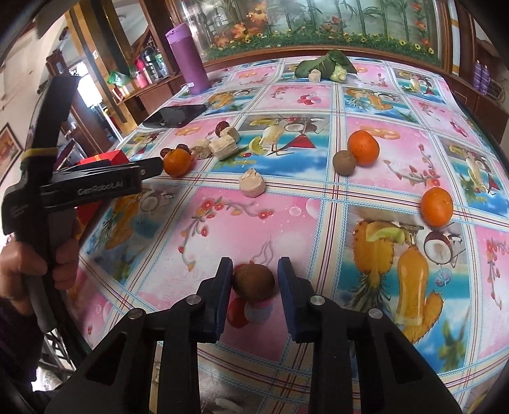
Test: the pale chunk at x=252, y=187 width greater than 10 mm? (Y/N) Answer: Y
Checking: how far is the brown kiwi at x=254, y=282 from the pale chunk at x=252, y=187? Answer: 82 mm
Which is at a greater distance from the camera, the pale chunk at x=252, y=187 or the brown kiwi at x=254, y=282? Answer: the pale chunk
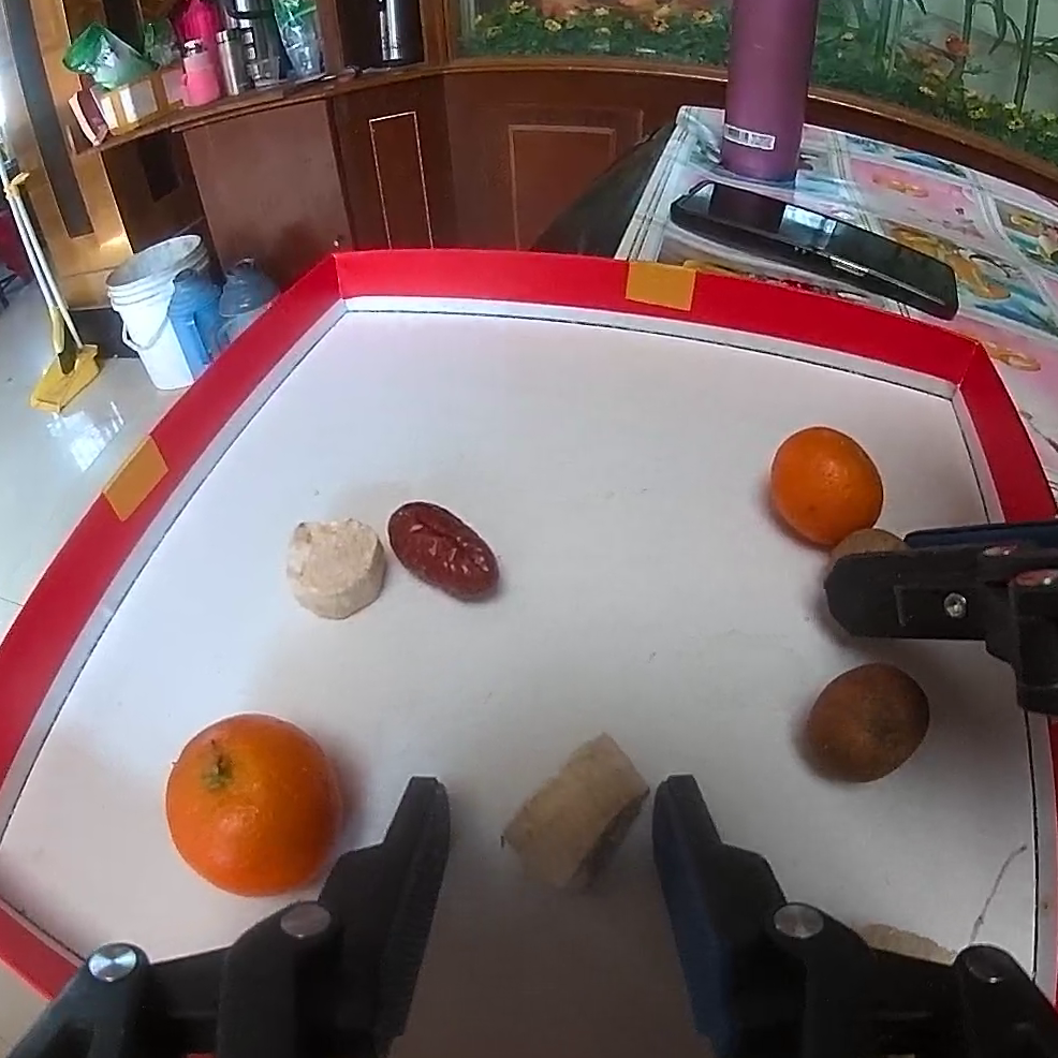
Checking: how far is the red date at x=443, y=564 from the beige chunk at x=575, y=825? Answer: 70 mm
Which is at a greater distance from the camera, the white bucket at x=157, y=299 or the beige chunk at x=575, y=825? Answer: the white bucket
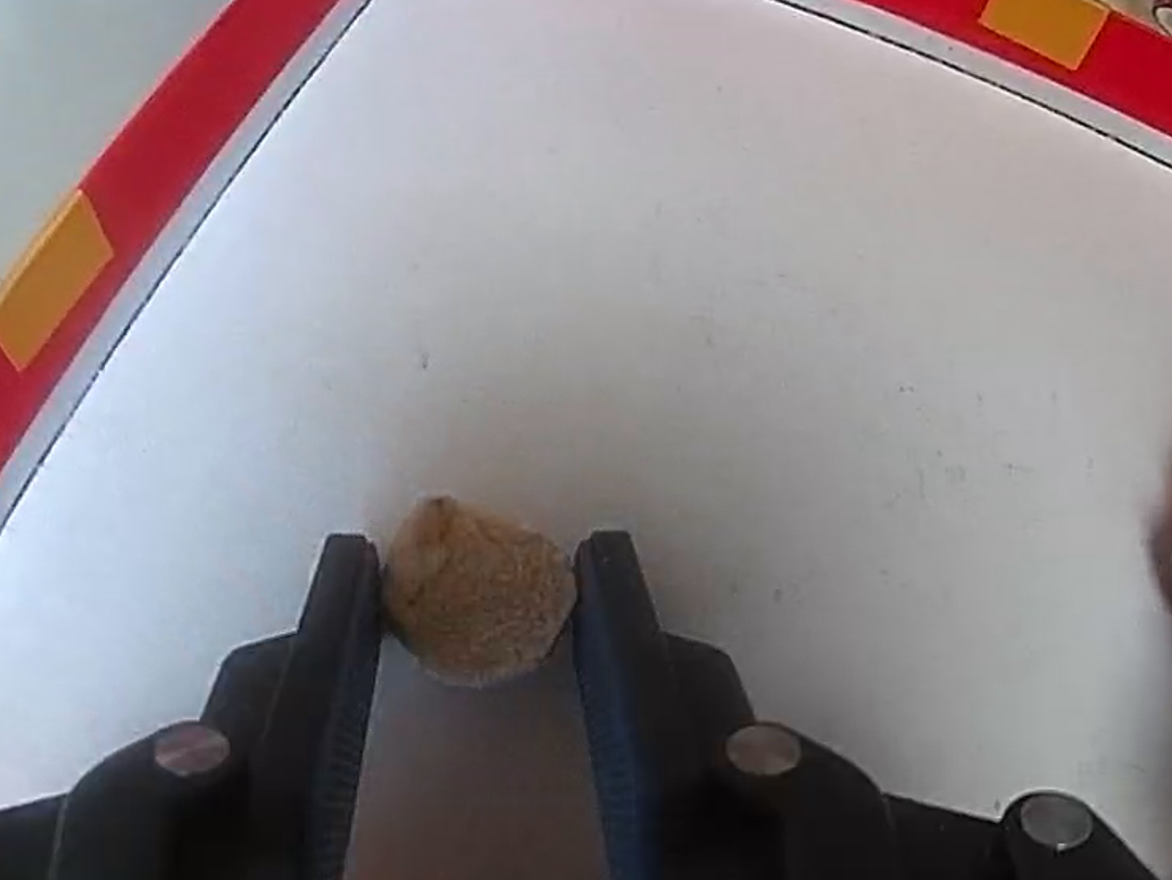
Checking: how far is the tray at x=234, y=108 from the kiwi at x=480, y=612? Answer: 95 mm
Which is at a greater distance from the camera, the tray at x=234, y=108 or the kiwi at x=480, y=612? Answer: the tray
